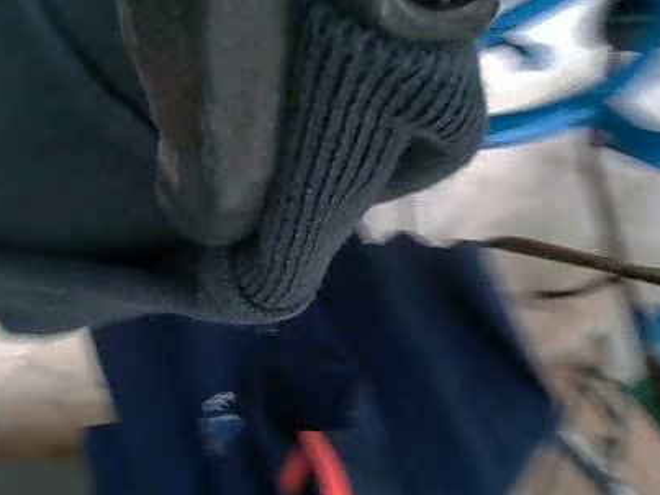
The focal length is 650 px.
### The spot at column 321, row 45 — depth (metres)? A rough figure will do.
approx. 0.07 m

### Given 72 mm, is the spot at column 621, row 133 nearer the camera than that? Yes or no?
no

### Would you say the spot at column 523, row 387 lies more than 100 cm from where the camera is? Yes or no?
no

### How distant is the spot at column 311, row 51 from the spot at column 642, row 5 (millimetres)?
approx. 131 mm

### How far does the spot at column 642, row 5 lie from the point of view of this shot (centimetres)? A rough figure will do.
approx. 17 cm

